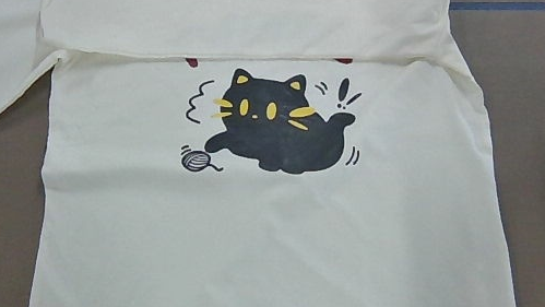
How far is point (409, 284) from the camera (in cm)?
78.8
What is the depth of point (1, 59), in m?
0.87
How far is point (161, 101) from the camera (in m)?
0.85
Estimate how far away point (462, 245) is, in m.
0.80
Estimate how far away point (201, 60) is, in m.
0.87
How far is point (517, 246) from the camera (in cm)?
80.1
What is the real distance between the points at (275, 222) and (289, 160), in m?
0.07
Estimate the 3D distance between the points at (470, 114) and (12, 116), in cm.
50.9
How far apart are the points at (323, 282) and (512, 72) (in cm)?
32.3
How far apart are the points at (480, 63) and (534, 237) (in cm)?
20.2
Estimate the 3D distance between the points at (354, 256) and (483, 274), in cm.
13.4
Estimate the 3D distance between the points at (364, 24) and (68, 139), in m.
0.36
